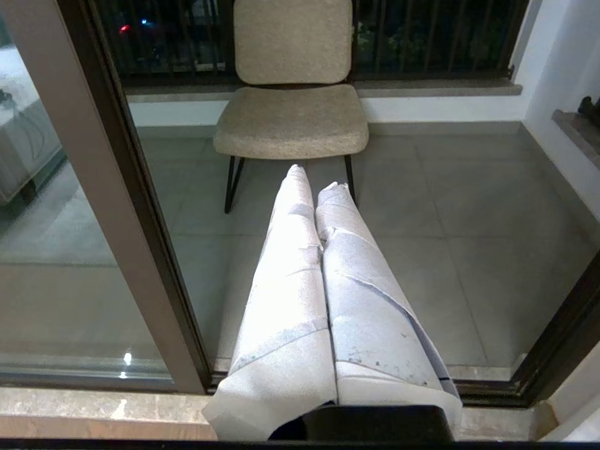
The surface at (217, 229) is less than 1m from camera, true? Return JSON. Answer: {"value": false}
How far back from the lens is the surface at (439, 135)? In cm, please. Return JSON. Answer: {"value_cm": 211.7}
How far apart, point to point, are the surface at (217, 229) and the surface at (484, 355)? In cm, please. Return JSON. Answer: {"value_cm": 110.3}
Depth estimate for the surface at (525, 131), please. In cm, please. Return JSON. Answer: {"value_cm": 206.1}
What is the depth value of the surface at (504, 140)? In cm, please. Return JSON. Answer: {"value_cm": 207.5}
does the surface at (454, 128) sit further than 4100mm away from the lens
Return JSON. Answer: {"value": false}
